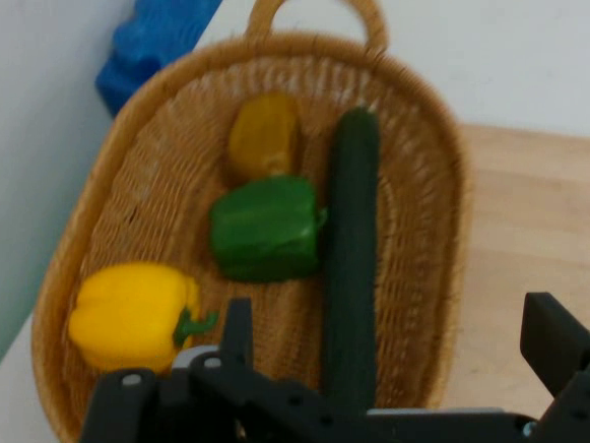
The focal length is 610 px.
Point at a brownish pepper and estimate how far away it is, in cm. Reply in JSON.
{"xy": [263, 136], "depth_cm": 46.3}
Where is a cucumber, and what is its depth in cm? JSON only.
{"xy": [351, 255], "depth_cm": 41.8}
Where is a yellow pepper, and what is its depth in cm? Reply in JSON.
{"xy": [127, 314], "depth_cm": 38.8}
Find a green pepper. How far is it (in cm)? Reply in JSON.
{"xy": [263, 228], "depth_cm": 41.4}
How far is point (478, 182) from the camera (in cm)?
50.2
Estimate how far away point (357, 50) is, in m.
0.47
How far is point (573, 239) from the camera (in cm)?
47.5
